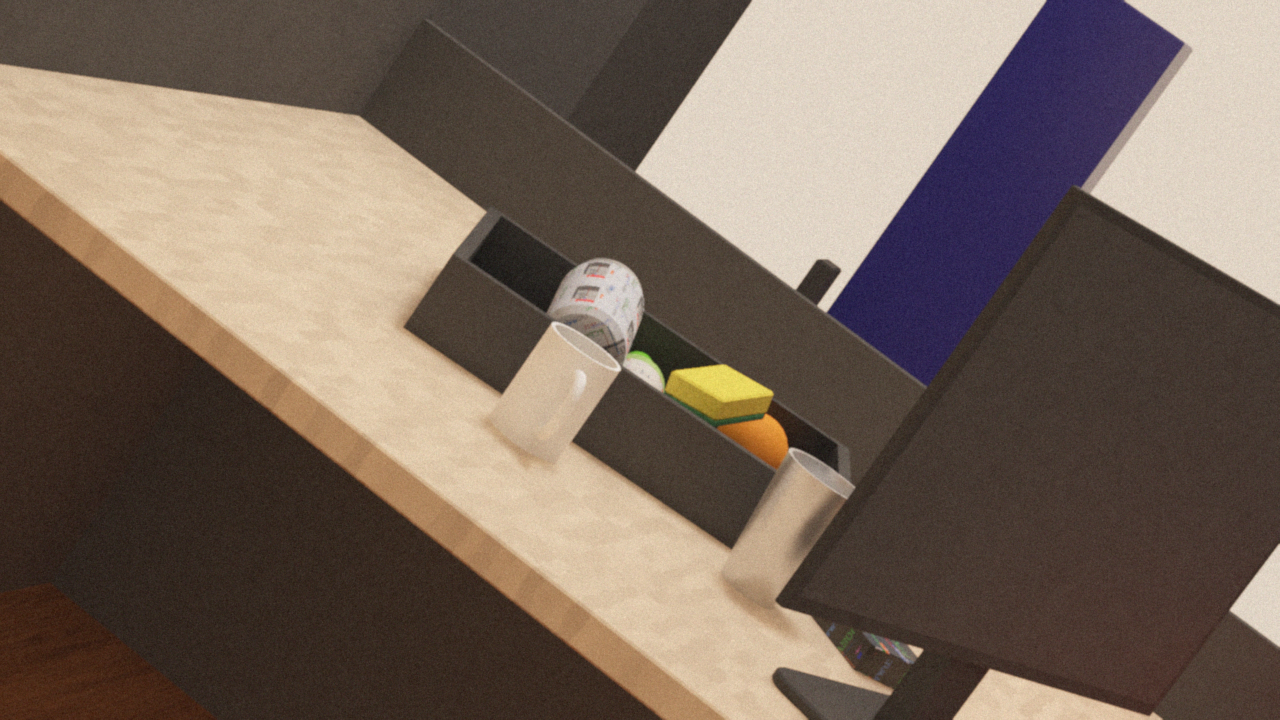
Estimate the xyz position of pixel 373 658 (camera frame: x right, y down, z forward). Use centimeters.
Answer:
(-28.5, 31.9, 320.1)

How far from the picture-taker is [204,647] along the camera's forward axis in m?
3.255

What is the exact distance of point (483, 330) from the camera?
2.471 m

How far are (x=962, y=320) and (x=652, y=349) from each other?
9.685 feet

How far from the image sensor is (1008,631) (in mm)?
2216

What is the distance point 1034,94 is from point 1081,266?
3.656 meters

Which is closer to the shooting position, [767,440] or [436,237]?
[767,440]

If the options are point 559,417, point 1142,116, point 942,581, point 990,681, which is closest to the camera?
point 942,581

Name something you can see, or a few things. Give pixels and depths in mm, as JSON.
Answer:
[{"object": "mug", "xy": [554, 392], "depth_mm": 2353}]

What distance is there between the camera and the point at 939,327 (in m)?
5.661

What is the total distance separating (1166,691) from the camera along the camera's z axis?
243.4 centimetres

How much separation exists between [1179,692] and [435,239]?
86.0 cm

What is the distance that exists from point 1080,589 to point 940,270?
343.5 centimetres

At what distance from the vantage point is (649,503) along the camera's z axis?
2.460m

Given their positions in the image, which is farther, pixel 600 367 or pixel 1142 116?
pixel 1142 116

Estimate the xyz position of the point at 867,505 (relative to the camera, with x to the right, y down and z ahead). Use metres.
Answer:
(0.152, 0.097, 2.002)

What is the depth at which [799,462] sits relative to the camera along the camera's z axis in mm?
2412

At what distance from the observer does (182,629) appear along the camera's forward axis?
3261mm
